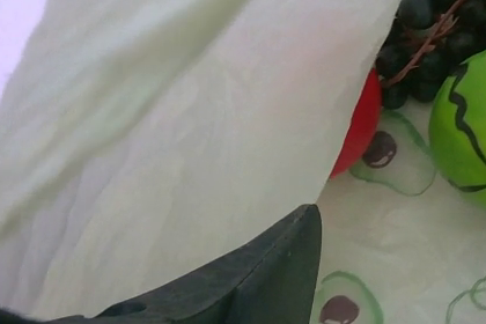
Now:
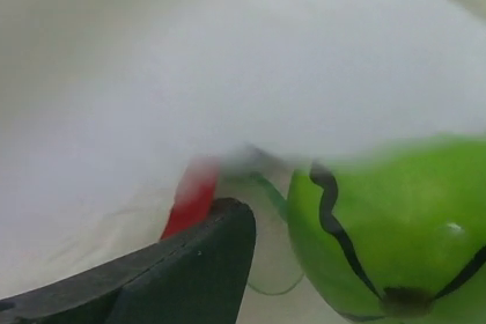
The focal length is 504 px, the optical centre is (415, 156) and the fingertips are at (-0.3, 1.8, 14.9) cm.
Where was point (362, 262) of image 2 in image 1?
[481, 147]
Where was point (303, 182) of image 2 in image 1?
[443, 102]
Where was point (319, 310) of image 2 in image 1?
[448, 196]
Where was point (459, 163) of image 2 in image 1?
out of view
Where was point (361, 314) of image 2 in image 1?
[478, 184]
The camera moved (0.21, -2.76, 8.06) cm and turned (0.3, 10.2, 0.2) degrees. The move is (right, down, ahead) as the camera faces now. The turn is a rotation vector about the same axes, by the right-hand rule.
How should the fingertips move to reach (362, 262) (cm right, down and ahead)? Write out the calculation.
Match in image 1: (481, 147)
Lens distortion: small
Without the rotation = (481, 147) rotated by (-0.3, -10.2, -0.2) degrees = (391, 150)
Shift in y = 150 − 262 = -112 px
Pixels from centre = 150 − 156 = -6 px
Depth = (focal length × move down − pixels from centre × move ahead) / shift = (504 × (-2.76) − (-6) × 8.06) / (-112) = (-1391.04 − (-48.36)) / (-112) = -1342.68 / (-112) = 12.0 cm
Right of the camera = (x − centre x) × depth / focal length = (362 − 415) × 12.0 / 504 = -1.3 cm
Down from the camera = (y − centre y) × depth / focal length = (262 − 156) × 12.0 / 504 = 2.5 cm
Offset = (right, down, depth) − fingertips = (-1.3, 2.5, 12.0) − (-0.3, 1.8, 14.9) = (-1.0, 0.7, -2.9) cm
Between the fingers? maybe
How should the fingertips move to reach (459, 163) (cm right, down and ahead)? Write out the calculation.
Match in image 1: out of view, so can't triangulate
Depth by eye ≈ 13.1 cm
Right of the camera = (x − centre x) × depth / focal length = (459 − 415) × 13.1 / 504 = 1.1 cm
Down from the camera = (y − centre y) × depth / focal length = (163 − 156) × 13.1 / 504 = 0.2 cm
Offset = (right, down, depth) − fingertips = (1.1, 0.2, 13.1) − (-0.3, 1.8, 14.9) = (1.4, -1.6, -1.8) cm
Between the fingers? no
